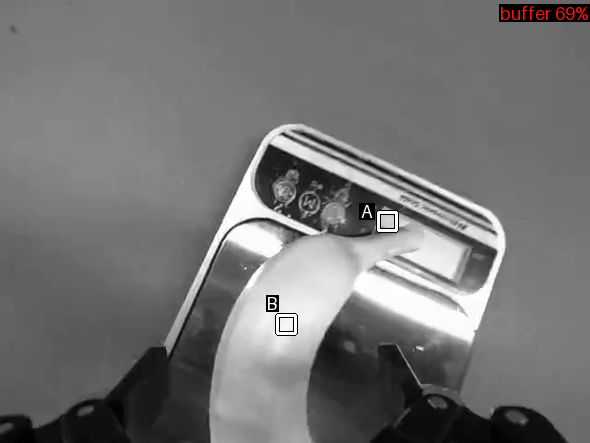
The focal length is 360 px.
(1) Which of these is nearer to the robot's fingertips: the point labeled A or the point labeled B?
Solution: Should be the point labeled B.
